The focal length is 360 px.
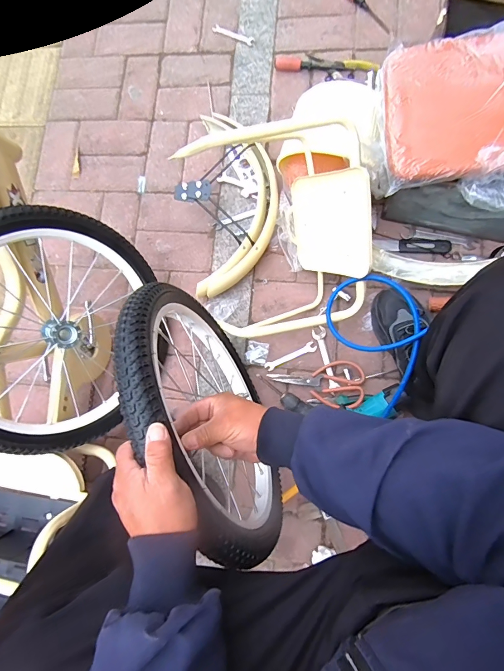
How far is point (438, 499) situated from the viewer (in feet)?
0.94

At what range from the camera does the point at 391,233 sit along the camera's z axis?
2.674 ft

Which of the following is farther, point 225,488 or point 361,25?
point 361,25

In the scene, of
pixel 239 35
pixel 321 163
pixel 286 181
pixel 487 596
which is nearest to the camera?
pixel 487 596

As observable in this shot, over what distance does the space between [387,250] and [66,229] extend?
25.52 inches

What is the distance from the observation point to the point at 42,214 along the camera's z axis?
600 mm

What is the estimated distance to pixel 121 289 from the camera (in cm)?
85.5

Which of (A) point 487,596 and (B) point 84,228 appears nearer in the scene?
(A) point 487,596

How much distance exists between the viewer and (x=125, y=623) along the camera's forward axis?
11.23 inches

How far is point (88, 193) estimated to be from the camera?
2.908 ft

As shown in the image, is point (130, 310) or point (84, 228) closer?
point (130, 310)

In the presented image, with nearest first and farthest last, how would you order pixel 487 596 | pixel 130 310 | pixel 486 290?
pixel 487 596, pixel 486 290, pixel 130 310

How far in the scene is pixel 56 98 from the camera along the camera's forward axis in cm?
92.3

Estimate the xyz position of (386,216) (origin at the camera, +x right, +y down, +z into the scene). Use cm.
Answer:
(30.1, -26.6, 80.8)

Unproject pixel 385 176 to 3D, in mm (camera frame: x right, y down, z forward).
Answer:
(246, -294, 667)

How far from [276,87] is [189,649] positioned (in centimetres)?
104.6

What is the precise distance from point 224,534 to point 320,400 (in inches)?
16.29

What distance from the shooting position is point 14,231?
57.5cm

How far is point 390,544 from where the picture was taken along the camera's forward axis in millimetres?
331

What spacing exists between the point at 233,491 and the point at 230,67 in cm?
100.8

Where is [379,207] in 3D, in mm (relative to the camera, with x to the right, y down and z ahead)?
(289, -291, 823)

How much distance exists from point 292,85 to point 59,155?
601mm

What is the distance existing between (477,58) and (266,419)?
69.5 centimetres
